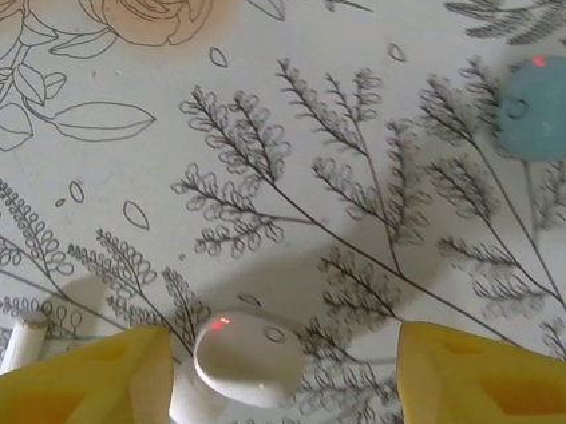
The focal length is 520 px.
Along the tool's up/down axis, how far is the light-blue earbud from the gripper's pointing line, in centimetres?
3.8 up

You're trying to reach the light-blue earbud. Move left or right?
right

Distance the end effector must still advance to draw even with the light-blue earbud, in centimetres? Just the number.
2.3

